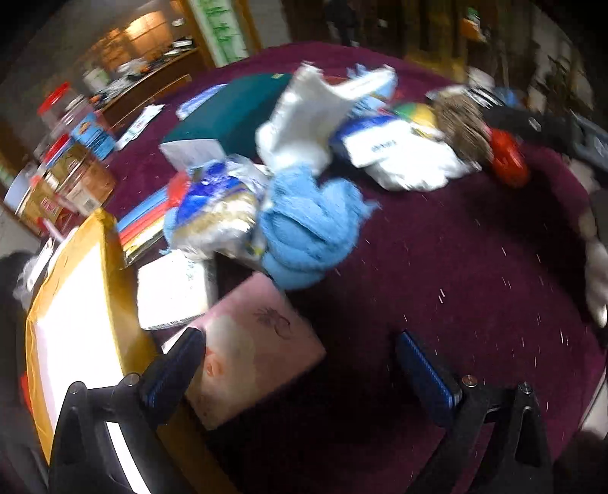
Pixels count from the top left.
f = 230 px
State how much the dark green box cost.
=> Can't tell from the photo.
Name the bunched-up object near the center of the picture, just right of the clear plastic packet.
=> A light blue cloth
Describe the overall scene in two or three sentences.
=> A cluttered table with a dark maroon covering holds packets, cloths, plastic bags, boxes and jars. The dark jaws of a gripper reach in from the bottom edge. Behind the table is a dim indoor room with more items on a counter.
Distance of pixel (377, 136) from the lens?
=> 12 cm
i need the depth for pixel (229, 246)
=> 11 cm
